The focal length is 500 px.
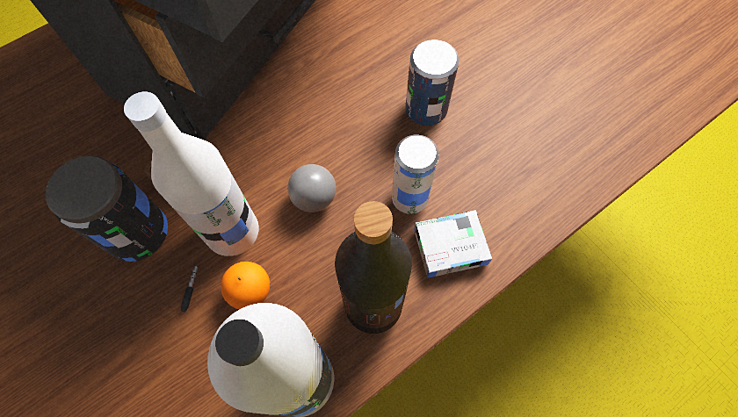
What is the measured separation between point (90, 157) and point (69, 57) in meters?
0.358

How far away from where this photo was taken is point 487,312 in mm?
1287

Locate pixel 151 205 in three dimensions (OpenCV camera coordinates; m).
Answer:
(-0.285, -0.003, 0.659)

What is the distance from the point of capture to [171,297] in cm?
67.3

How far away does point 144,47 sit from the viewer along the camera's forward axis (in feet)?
1.942

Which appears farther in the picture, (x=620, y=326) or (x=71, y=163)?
(x=620, y=326)

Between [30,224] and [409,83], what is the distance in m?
0.576

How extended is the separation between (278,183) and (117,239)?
0.744ft

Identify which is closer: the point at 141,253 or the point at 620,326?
the point at 141,253

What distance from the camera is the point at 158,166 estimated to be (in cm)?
49.7

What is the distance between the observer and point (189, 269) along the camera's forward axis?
2.257 feet

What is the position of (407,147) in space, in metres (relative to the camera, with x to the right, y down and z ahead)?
(0.046, -0.074, 0.607)

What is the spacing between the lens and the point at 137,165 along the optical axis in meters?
0.753

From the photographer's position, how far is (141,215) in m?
0.626

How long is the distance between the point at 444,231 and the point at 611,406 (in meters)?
0.829

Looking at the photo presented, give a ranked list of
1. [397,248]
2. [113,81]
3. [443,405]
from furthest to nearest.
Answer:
[443,405], [113,81], [397,248]

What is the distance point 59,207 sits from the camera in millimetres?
560

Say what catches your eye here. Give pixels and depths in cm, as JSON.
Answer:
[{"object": "plug", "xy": [189, 291], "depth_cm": 66.6}, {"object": "can", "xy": [430, 82], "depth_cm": 67.3}, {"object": "bottle", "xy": [269, 363], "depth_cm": 37.0}]
